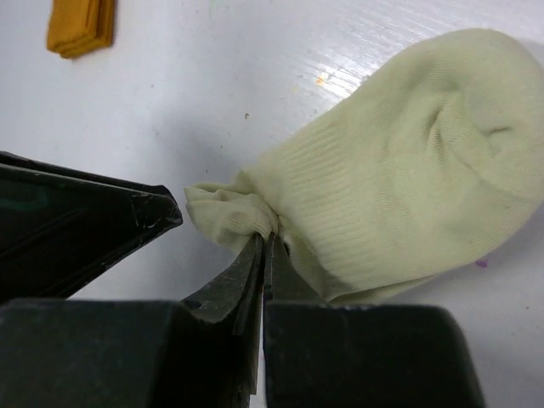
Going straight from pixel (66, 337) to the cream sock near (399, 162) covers 11 cm.
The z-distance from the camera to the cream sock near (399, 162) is 12 cm.
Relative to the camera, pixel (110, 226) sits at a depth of 13 cm.
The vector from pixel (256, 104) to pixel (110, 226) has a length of 9 cm.
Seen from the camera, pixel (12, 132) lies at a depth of 37 cm.
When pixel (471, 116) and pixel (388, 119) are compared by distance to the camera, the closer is pixel (471, 116).
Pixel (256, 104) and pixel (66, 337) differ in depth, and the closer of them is pixel (66, 337).
